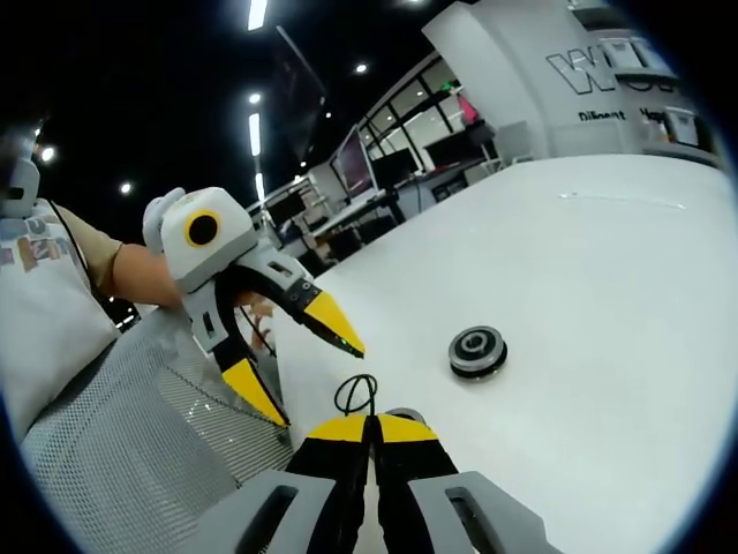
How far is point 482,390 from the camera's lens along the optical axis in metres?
0.146

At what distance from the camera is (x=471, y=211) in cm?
50.7

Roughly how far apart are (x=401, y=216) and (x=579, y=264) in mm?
719

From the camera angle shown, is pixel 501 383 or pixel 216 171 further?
pixel 216 171

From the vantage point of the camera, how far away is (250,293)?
207 mm

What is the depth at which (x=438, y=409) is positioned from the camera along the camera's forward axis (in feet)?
0.498

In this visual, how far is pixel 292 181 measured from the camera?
4.389 metres

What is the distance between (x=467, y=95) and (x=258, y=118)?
2.218 meters

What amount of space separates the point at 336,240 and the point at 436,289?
3005 millimetres

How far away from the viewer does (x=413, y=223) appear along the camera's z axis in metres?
0.669

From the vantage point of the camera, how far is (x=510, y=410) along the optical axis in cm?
12.2

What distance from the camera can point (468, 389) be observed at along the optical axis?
6.04 inches

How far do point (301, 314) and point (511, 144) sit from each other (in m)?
2.432

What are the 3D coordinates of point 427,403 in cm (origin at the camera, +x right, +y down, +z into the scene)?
(4.0, 8.0, 16.2)

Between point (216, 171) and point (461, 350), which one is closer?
point (461, 350)

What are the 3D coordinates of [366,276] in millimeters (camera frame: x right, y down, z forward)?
(-11, -32, 463)
